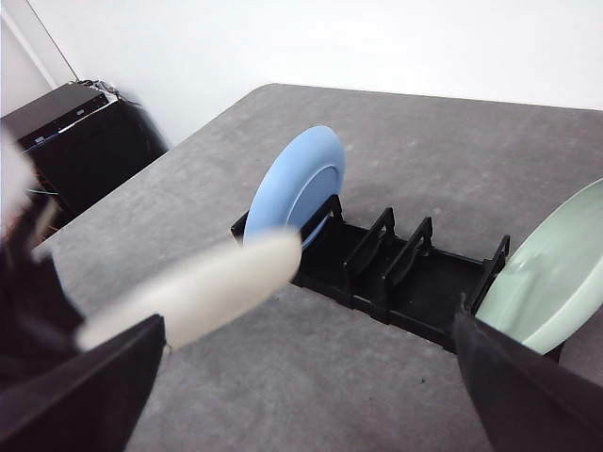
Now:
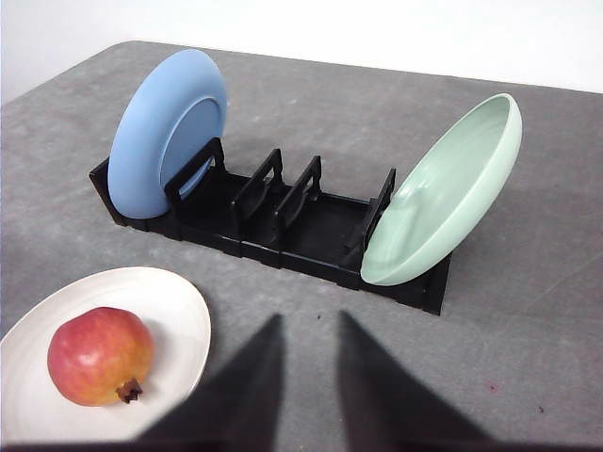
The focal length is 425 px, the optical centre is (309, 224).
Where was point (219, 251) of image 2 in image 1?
[333, 301]
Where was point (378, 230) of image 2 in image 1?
[489, 296]
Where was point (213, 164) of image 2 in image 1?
[332, 215]
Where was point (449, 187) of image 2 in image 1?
[569, 261]
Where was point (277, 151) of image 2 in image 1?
[390, 210]
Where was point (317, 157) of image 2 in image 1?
[429, 218]
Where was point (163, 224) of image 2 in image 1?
hidden
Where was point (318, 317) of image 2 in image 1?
[423, 381]
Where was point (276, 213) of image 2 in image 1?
[383, 277]
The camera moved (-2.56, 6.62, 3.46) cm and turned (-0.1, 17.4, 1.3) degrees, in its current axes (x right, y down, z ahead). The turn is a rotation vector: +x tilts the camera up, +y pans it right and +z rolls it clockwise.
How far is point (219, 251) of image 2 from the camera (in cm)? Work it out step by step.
Match in image 1: (333, 301)
Lens distortion: small
Corrected for the turn = (333, 301) rotated by (0.1, -17.4, -1.3) degrees = (204, 303)
Shift in y = 303 - 251 = 52 px
Pixels from centre = 303 - 224 = 79 px
Depth = (focal length × move down - pixels from centre × move ahead) / shift = (425 × 6.62 - 79 × 3.46) / 52 = (2813.5 - 273.34) / 52 = 2540.16 / 52 = 48.8 cm
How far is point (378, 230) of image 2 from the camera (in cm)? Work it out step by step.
Match in image 1: (489, 296)
Lens distortion: small
Corrected for the turn = (489, 296) rotated by (0.1, -17.4, -1.3) degrees = (352, 287)
Shift in y = 287 - 230 = 57 px
Pixels from centre = 287 - 224 = 63 px
Depth = (focal length × move down - pixels from centre × move ahead) / shift = (425 × 6.62 - 63 × 3.46) / 57 = (2813.5 - 217.98) / 57 = 2595.52 / 57 = 45.5 cm
